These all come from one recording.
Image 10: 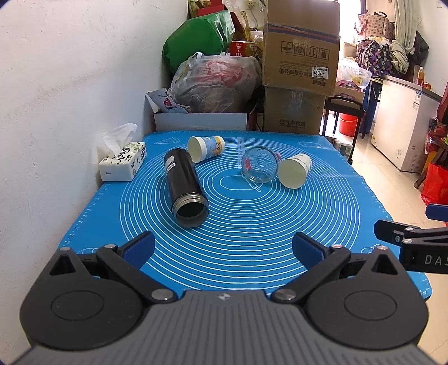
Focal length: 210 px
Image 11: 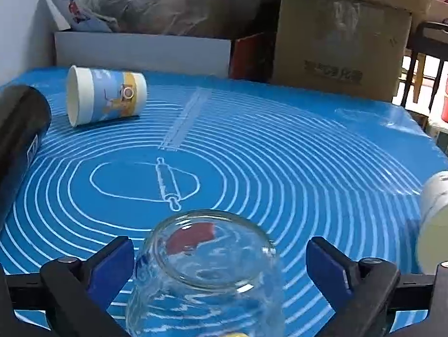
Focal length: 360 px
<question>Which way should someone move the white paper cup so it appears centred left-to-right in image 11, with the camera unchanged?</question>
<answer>right</answer>
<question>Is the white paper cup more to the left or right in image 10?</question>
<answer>right</answer>
